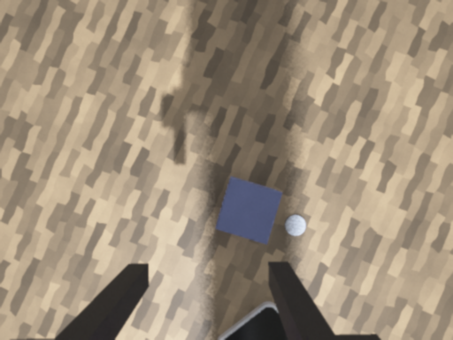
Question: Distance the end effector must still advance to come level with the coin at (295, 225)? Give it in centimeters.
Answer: 10.8 cm

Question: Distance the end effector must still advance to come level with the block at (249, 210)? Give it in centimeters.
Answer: 6.7 cm

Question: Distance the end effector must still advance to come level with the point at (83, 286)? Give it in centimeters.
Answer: 11.3 cm

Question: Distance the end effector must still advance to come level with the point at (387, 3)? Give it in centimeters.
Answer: 11.4 cm

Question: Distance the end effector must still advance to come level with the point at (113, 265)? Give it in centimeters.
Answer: 11.3 cm

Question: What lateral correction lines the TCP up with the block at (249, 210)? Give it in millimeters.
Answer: 29 mm right

